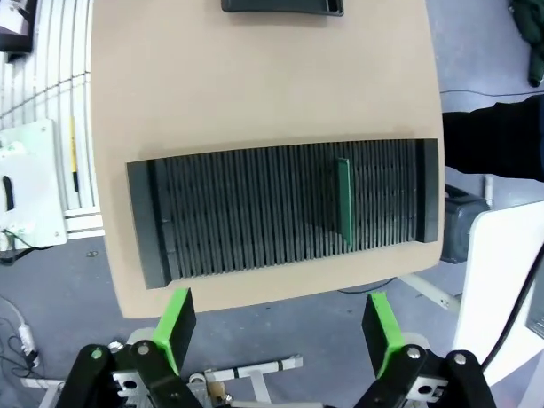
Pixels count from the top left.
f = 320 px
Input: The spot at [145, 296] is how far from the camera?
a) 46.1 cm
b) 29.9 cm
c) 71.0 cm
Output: a)
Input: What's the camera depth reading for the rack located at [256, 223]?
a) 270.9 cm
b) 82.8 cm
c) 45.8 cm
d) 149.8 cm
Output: c)
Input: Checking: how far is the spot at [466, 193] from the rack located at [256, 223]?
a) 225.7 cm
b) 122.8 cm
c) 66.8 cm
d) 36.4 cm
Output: b)
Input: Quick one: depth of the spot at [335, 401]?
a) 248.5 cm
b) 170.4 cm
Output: b)
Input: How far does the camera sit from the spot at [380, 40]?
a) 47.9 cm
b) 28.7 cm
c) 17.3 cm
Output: a)
